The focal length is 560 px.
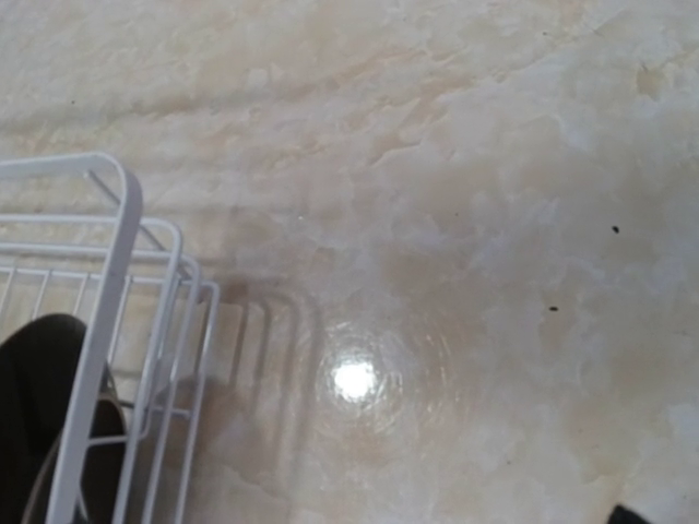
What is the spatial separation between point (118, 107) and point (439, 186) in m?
0.223

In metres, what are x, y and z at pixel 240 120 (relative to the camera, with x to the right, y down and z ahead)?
(-0.060, -0.082, 0.315)

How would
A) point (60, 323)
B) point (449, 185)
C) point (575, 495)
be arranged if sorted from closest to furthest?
point (60, 323) < point (575, 495) < point (449, 185)

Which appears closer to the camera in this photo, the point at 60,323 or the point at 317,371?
the point at 60,323

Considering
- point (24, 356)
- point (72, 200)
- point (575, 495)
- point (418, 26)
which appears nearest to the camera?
point (24, 356)

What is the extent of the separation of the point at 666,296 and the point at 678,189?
5.3 centimetres

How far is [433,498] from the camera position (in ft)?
0.725

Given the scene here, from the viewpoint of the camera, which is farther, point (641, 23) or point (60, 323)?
point (641, 23)

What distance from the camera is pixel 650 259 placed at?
0.750 ft

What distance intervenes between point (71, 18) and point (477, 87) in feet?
1.097

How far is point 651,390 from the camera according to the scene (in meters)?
0.211

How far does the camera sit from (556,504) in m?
0.207

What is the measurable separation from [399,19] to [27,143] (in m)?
0.272

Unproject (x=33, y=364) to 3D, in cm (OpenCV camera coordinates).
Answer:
(-9.3, 3.0, 15.2)

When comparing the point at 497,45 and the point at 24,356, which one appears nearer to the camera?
the point at 24,356

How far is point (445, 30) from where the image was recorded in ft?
0.980

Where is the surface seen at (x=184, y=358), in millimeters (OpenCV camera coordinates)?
(-81, 49, 273)

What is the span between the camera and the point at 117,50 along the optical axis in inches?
14.59

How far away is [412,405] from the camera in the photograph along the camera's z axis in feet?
0.776

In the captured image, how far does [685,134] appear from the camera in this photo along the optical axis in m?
0.242

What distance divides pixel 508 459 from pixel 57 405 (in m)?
0.172

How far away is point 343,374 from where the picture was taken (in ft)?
0.818

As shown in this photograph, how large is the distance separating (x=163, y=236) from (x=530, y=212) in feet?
0.637
